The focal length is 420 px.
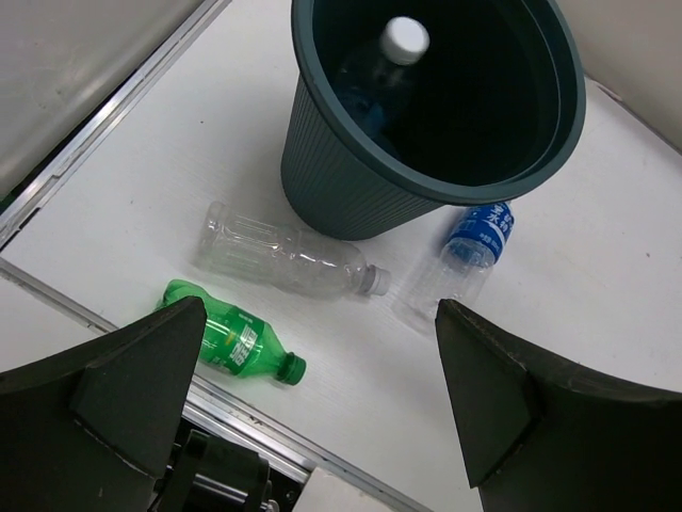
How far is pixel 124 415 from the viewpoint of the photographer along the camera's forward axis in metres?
0.10

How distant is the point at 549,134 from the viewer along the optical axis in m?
0.33

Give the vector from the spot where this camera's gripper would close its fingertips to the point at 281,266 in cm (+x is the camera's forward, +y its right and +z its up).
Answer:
(28.3, -4.7, 1.0)

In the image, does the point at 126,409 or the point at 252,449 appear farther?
the point at 252,449

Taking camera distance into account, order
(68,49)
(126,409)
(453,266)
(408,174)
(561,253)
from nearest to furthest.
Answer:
(126,409) → (408,174) → (68,49) → (453,266) → (561,253)

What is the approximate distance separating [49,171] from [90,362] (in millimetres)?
448

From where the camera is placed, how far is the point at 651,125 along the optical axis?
0.72m

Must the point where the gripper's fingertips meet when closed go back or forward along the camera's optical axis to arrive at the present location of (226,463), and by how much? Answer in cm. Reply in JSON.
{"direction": "forward", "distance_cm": 15.4}

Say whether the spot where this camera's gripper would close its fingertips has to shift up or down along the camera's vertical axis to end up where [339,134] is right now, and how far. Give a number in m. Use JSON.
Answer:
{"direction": "up", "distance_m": 0.094}

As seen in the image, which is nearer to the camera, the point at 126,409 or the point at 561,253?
the point at 126,409

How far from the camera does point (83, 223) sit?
43.0cm

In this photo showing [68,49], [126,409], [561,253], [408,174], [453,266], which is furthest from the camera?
[561,253]

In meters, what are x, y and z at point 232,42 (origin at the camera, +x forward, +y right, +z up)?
(0.520, -0.125, 0.273)

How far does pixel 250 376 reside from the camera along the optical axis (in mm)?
414

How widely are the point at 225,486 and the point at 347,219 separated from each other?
25.0 cm

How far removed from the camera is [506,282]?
0.56m

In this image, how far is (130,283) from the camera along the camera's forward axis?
1.412 feet

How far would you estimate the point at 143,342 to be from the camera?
0.344ft

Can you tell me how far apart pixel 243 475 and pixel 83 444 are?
254 mm

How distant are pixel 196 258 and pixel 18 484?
400 millimetres

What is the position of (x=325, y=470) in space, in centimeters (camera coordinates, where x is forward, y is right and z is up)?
(44.4, -0.8, -22.5)

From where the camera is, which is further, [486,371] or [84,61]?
[84,61]

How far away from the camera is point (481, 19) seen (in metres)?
0.37

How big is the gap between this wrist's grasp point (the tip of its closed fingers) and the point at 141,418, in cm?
6.6

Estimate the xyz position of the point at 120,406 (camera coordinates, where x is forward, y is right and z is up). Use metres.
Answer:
(0.095, -0.048, -0.034)

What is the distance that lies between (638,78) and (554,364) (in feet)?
2.65

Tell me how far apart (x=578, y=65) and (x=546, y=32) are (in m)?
0.04
